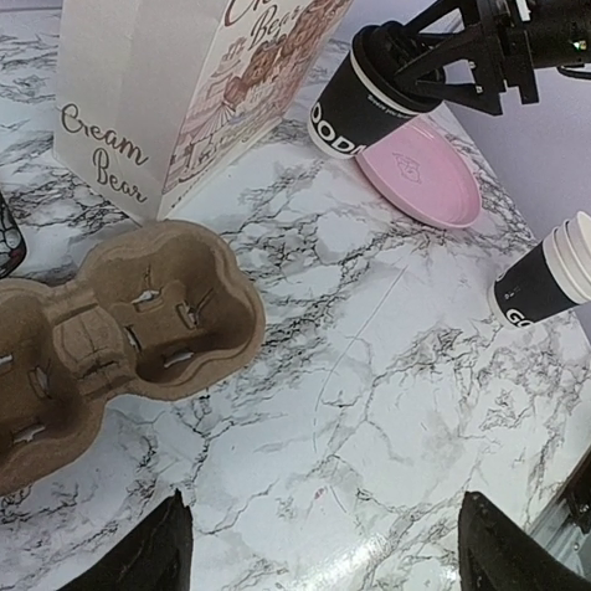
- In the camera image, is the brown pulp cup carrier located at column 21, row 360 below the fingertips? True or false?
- false
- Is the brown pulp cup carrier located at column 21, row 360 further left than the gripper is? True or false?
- true
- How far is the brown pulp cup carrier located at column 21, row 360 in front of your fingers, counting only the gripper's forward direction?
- 0.109m
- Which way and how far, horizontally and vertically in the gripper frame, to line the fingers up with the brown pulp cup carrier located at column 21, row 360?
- left: 0.180m, then down: 0.030m
